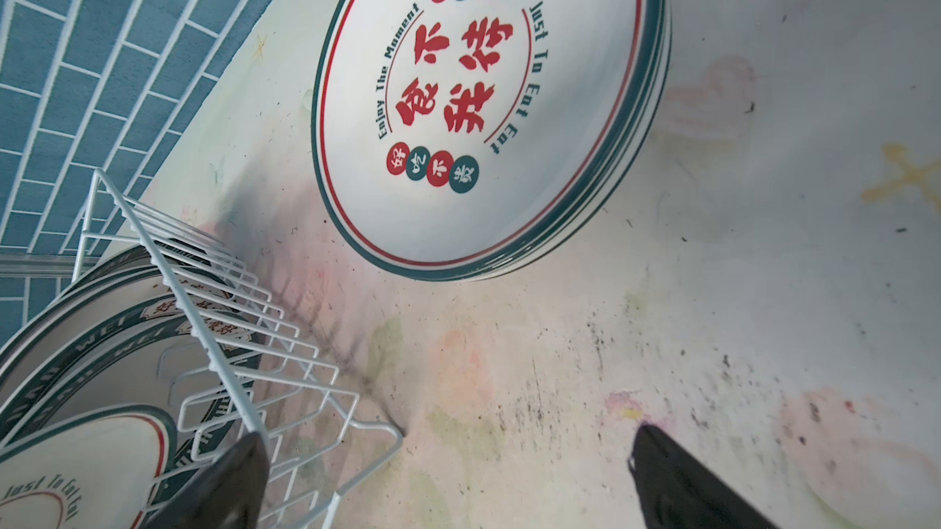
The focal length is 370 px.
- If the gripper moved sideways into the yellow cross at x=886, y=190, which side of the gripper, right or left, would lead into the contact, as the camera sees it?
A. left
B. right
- B.
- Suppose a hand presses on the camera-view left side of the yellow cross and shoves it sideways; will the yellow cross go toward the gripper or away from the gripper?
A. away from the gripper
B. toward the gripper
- A.
